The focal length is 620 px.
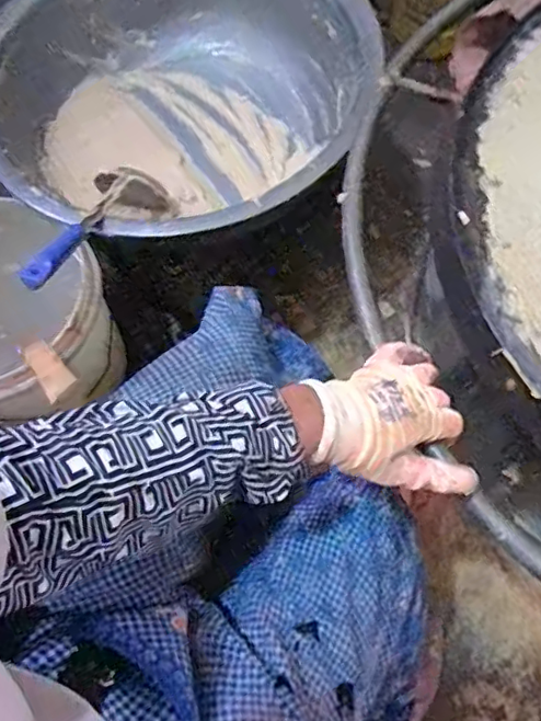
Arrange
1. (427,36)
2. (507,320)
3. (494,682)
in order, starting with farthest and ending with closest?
(494,682) → (427,36) → (507,320)

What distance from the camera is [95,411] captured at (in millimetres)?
393

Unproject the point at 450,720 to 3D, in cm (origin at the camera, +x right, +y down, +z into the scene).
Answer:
(25.3, 50.7, 85.8)

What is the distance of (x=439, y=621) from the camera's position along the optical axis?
89.2 centimetres

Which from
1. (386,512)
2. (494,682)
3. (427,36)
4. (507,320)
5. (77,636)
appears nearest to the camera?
(77,636)

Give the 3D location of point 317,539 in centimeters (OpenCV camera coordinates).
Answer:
(4.0, 15.5, 52.9)

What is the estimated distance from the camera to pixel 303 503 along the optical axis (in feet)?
1.87

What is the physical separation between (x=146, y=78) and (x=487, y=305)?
83.2 centimetres

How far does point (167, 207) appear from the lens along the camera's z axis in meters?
0.91

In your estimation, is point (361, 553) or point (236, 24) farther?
point (236, 24)

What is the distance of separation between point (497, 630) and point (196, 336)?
667mm

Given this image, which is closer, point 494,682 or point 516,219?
point 516,219

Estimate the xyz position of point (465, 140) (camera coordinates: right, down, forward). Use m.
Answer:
(0.181, -0.203, 0.583)

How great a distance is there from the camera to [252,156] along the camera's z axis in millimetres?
970

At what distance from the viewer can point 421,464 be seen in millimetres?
462

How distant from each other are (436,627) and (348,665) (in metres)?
0.48

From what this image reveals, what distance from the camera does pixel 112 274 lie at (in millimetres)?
958

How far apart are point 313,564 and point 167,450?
0.652ft

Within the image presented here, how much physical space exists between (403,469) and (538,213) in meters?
0.26

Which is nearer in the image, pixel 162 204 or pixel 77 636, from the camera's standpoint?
pixel 77 636

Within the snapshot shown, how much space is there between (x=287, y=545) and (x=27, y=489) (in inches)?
10.38

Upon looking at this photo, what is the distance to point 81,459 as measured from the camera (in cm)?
34.6

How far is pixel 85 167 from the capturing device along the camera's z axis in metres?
0.97
